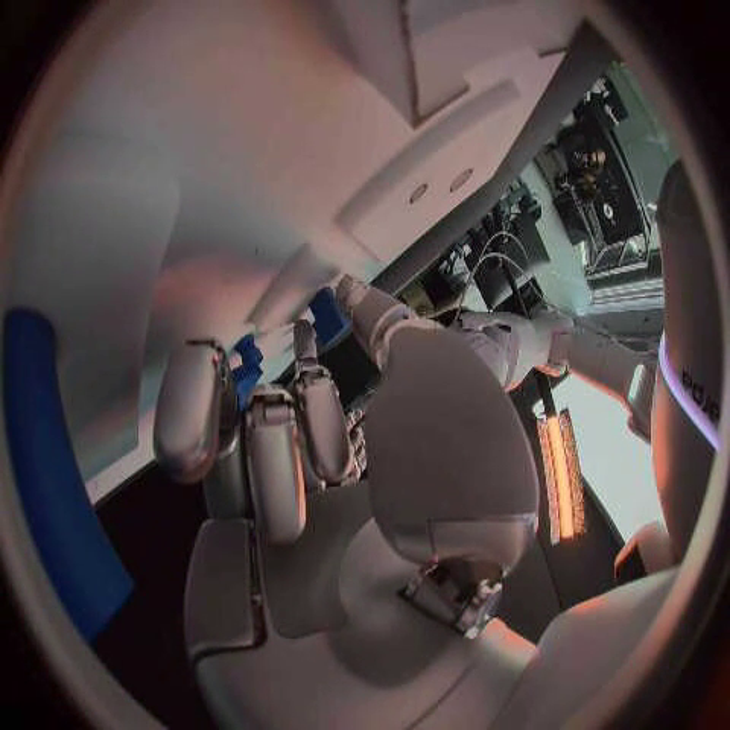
Measured from the camera, pixel x=355, y=213 is 0.09m away.
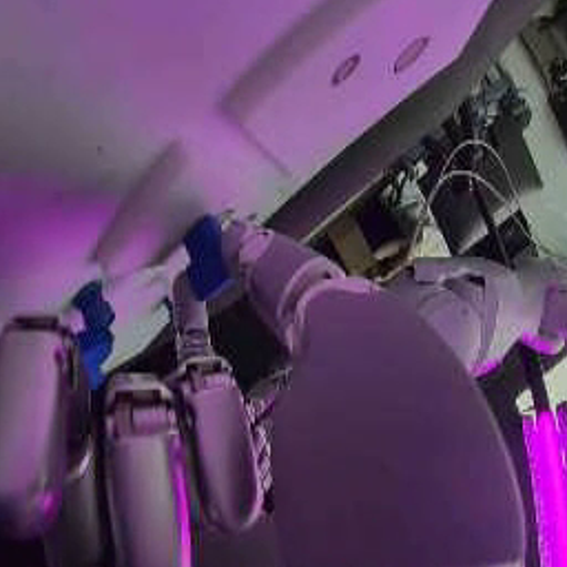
Measured from the camera, pixel x=266, y=23 is 0.07m away.
